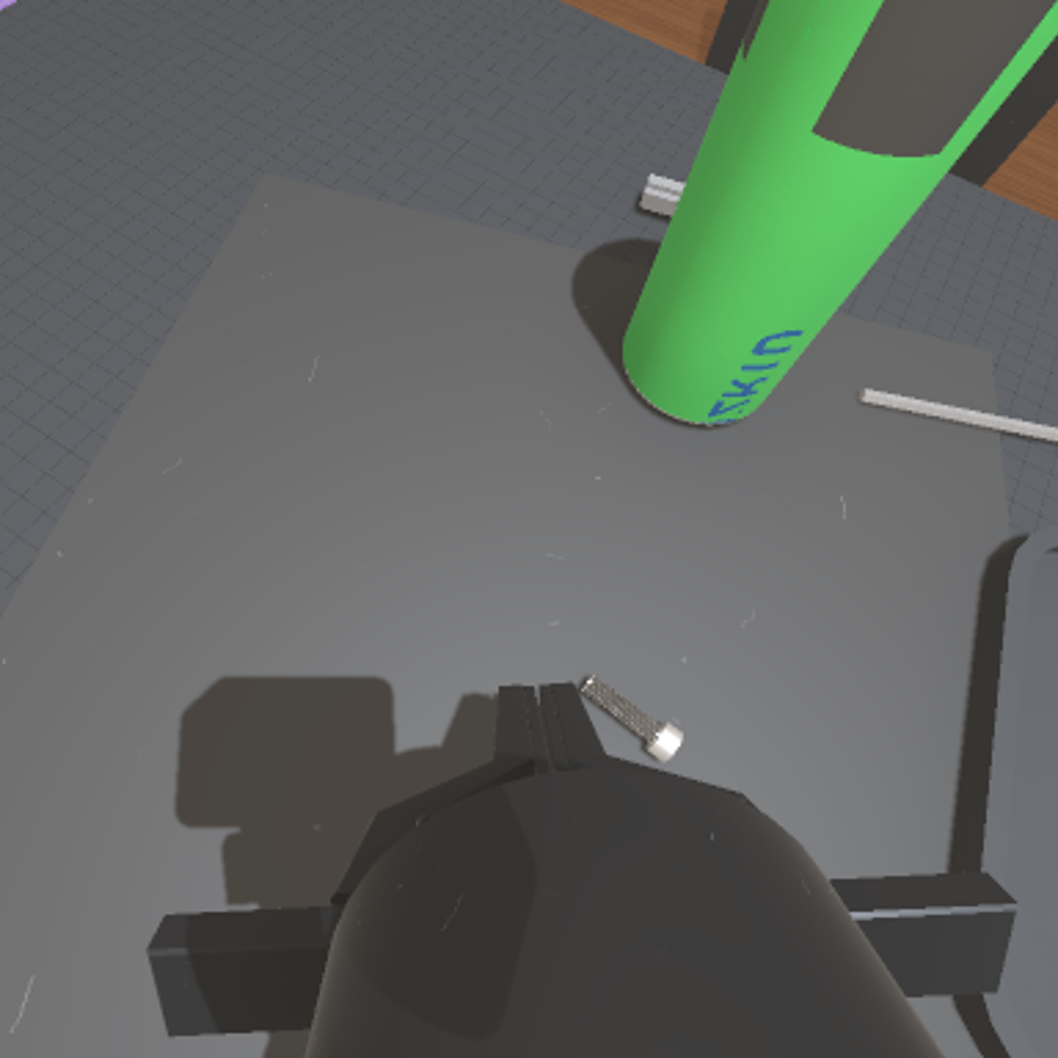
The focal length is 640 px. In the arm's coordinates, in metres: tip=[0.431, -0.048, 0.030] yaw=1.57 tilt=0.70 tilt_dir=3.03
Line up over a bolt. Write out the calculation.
Bolt: pixel (637, 720)
Spot straight below the gripper: (516, 728)
Gap right in the image ≈ 0.032 m
Gap up in the image ≈ 0.000 m
Image right, in the arm's axes = (cos(yaw), sin(yaw)) = (cos(1.57), sin(1.57)) = (0.001, 1.000)
Image up, in the arm's axes = (-sin(yaw), cos(yaw)) = (-1.000, 0.001)
Move = gap right · image right + gap up · image up = 0.032 · (0.001, 1.000) + 0.000 · (-1.000, 0.001) = (0.000, 0.032) m
New position = tip + move = (0.431, -0.048) + (0.000, 0.032) = (0.431, -0.016) m
Distance to move = √(0.000² + 0.032²) = 0.032 m
Already lined up (within 0.02 m)? 0.032 ≥ 0.02, so no
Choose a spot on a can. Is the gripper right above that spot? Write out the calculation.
Can: pixel (814, 180)
Spot straight below the gripper: (516, 728)
Gap right in the image ≈ 0.059 m
Gap up in the image ≈ 0.098 m
Image right, in the arm's axes = (cos(yaw), sin(yaw)) = (cos(1.57), sin(1.57)) = (0.001, 1.000)
Image up, in the arm's axes = (-sin(yaw), cos(yaw)) = (-1.000, 0.001)
Move = gap right · image right + gap up · image up = 0.059 · (0.001, 1.000) + 0.098 · (-1.000, 0.001) = (-0.098, 0.059) m
New position = tip + move = (0.431, -0.048) + (-0.098, 0.059) = (0.333, 0.011) m
Distance to move = √((-0.098)² + 0.059²) = 0.114 m
Lined up (within 0.02 m)? 0.114 ≥ 0.02, so no
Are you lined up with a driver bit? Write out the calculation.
Driver bit: pixel (971, 417)
Spot straight below the gripper: (516, 728)
Gap right in the image ≈ 0.166 m
Gap up in the image ≈ 0.098 m
Image right, in the arm's axes = (cos(yaw), sin(yaw)) = (cos(1.57), sin(1.57)) = (0.001, 1.000)
Image up, in the arm's axes = (-sin(yaw), cos(yaw)) = (-1.000, 0.001)
Move = gap right · image right + gap up · image up = 0.166 · (0.001, 1.000) + 0.098 · (-1.000, 0.001) = (-0.098, 0.166) m
New position = tip + move = (0.431, -0.048) + (-0.098, 0.166) = (0.333, 0.118) m
Distance to move = √((-0.098)² + 0.166²) = 0.193 m
Lined up (within 0.02 m)? 0.193 ≥ 0.02, so no
